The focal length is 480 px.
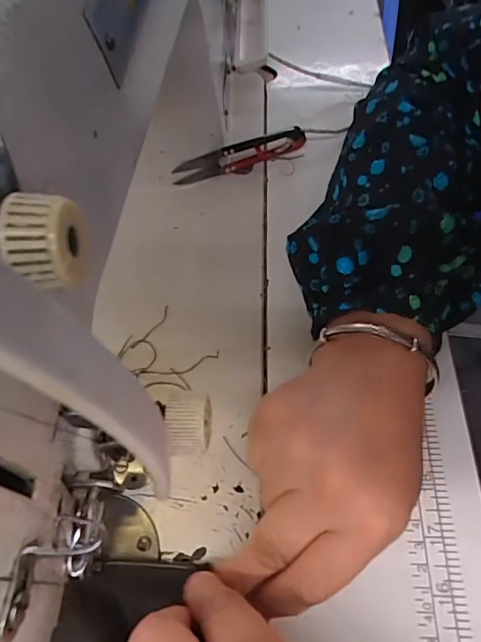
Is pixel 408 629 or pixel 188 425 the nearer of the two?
pixel 188 425

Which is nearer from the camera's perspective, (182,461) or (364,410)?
(364,410)

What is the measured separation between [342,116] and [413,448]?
311mm

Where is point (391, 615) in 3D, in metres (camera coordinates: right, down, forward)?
(0.071, 0.139, 0.226)

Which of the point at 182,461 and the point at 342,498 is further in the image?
the point at 182,461

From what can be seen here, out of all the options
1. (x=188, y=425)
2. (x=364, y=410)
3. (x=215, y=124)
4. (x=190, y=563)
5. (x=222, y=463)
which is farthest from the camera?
(x=215, y=124)

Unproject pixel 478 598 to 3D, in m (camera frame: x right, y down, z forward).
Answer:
(0.112, 0.131, 0.226)

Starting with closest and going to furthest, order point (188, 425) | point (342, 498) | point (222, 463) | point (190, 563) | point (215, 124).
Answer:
point (188, 425), point (342, 498), point (190, 563), point (222, 463), point (215, 124)

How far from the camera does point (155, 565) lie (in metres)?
0.24

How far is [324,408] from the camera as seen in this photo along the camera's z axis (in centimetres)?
20.7

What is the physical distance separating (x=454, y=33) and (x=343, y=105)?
13.6cm

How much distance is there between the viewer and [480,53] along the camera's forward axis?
0.917 ft

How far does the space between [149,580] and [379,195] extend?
0.779ft

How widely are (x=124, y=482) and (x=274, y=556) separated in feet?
0.33

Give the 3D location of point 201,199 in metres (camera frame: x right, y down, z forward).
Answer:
(-0.030, -0.093, 0.369)

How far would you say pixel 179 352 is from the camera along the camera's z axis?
302 millimetres

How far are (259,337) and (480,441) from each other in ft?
0.79

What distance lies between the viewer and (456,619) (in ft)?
0.73

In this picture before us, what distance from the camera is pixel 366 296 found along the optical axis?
0.24 meters

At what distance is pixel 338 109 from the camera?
1.348 ft

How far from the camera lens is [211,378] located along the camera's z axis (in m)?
0.29

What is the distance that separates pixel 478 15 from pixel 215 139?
0.18m

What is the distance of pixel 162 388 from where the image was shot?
288 mm
